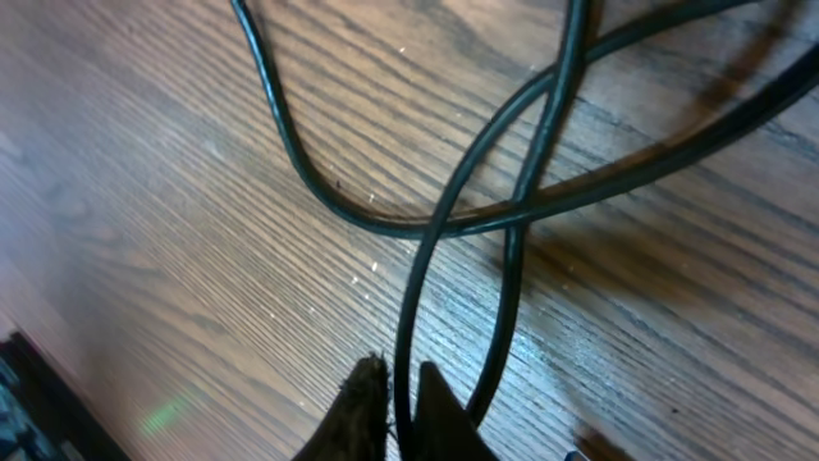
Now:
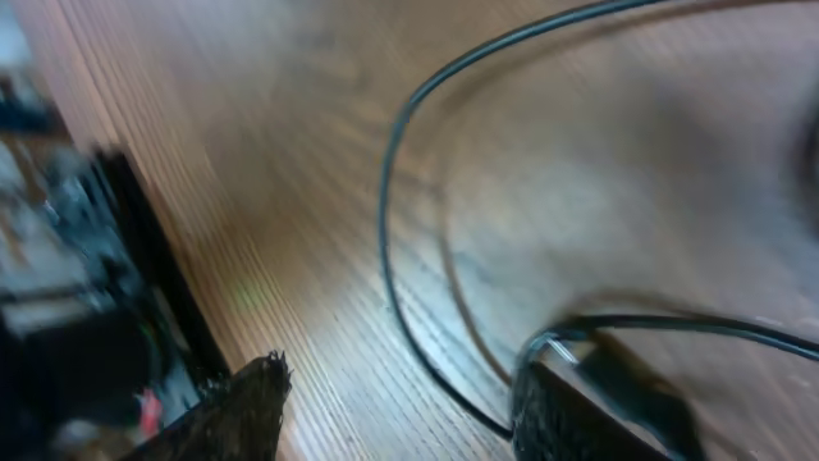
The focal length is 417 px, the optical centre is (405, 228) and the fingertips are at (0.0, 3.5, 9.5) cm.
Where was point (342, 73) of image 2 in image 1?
[77, 210]
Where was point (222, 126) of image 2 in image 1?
[50, 284]
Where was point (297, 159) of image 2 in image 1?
[94, 289]
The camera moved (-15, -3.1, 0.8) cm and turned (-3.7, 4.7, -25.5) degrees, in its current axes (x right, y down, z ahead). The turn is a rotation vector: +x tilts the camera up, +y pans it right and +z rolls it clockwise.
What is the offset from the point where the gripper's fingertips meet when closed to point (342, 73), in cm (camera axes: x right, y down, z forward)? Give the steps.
Same point in image 1: (77, 210)
Lens distortion: small
Without the rotation = (77, 210) rotated by (3.7, -4.7, 25.5) degrees = (63, 22)
Parallax in x = 63 − 342 = -279 px
Pixels from centre = 63 − 405 = -342 px
Depth = (focal length × move right − pixels from centre × move ahead) / parallax = (417 × (-15) − (-342) × 0.8) / (-279) = (-6255 − (-273.6)) / (-279) = -5981.4 / (-279) = 21.4 cm
Right of the camera = (x − centre x) × depth / focal length = (342 − 405) × 21.4 / 417 = -3.2 cm
Down from the camera = (y − centre y) × depth / focal length = (73 − 228) × 21.4 / 417 = -8.0 cm
Offset = (right, down, depth) − fingertips = (-3.2, -8.0, 21.4) − (0.0, 3.5, 9.5) = (-3.2, -11.5, 11.9) cm
Would the fingertips close on that exact spot? no
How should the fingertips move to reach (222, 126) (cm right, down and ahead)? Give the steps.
Same point in image 1: (50, 284)
Lens distortion: small
Without the rotation = (50, 284) rotated by (3.7, -4.7, 25.5) degrees = (3, 82)
Parallax in x = 3 − 222 = -219 px
Pixels from centre = 3 − 405 = -402 px
Depth = (focal length × move right − pixels from centre × move ahead) / parallax = (417 × (-15) − (-402) × 0.8) / (-219) = (-6255 − (-321.6)) / (-219) = -5933.4 / (-219) = 27.1 cm
Right of the camera = (x − centre x) × depth / focal length = (222 − 405) × 27.1 / 417 = -11.9 cm
Down from the camera = (y − centre y) × depth / focal length = (126 − 228) × 27.1 / 417 = -6.6 cm
Offset = (right, down, depth) − fingertips = (-11.9, -6.6, 27.1) − (0.0, 3.5, 9.5) = (-11.9, -10.1, 17.6) cm
Would the fingertips close on that exact spot? no
